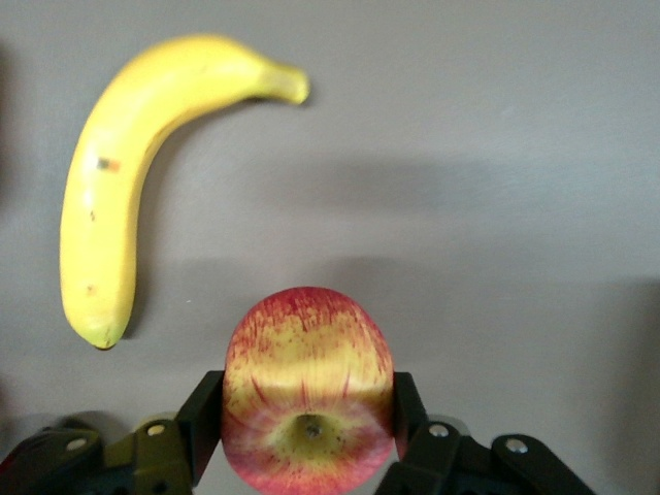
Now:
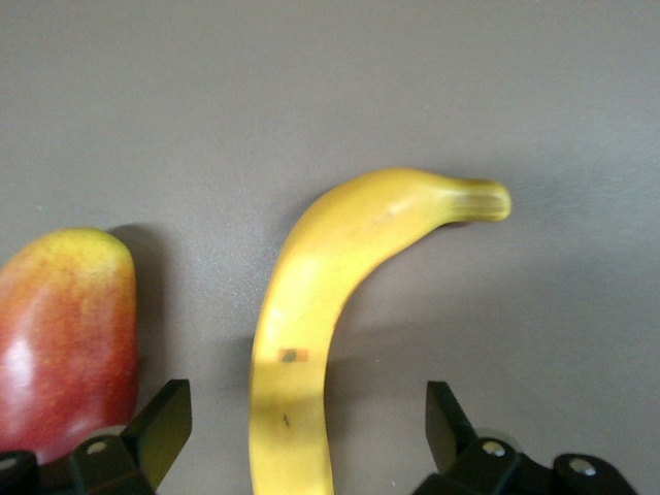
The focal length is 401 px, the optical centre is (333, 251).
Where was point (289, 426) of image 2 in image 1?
[95, 221]
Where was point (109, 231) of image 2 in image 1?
out of view
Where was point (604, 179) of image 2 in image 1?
[391, 97]
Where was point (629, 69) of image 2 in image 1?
[426, 16]
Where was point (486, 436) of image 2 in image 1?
on the gripper
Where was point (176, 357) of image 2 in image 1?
[7, 164]
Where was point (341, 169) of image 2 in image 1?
[187, 32]
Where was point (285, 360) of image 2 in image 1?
[98, 167]
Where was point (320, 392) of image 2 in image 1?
[126, 200]
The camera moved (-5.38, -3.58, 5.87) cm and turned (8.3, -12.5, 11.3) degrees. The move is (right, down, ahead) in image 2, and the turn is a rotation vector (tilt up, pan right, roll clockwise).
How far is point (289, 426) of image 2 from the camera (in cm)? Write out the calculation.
In image 1: (95, 221)
Lens distortion: small
With the camera's turn undone = (95, 221) rotated by (-8.3, 12.5, -11.3) degrees = (204, 314)
Parallax in y = 314 - 426 = -112 px
Pixels from centre = 314 - 251 = 63 px
Depth = (focal length * move down - pixels from centre * move ahead) / parallax = (401 * (-3.58) - 63 * 5.87) / (-112) = (-1435.58 - 369.81) / (-112) = -1805.39 / (-112) = 16.1 cm
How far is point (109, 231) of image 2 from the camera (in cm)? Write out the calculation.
In image 1: out of view, so can't triangulate
Estimated depth: about 20.1 cm
